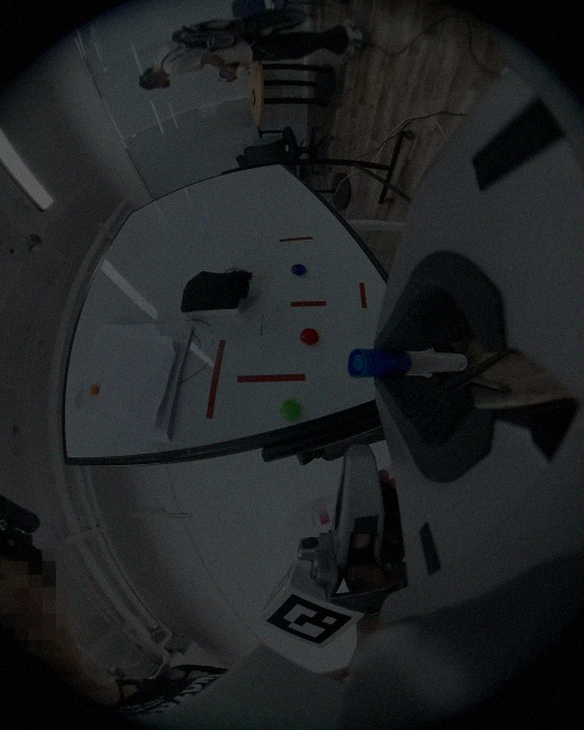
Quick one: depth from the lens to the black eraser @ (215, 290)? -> About 26.7cm from the camera.
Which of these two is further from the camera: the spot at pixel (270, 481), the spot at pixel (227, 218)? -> The spot at pixel (270, 481), by depth.
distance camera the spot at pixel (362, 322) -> Around 28.9cm.
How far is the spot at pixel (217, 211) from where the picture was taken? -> Close to 44.0cm.
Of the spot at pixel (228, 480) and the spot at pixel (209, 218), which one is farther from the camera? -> I'd go with the spot at pixel (228, 480).
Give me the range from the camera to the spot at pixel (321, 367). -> I'd say 26.6cm.
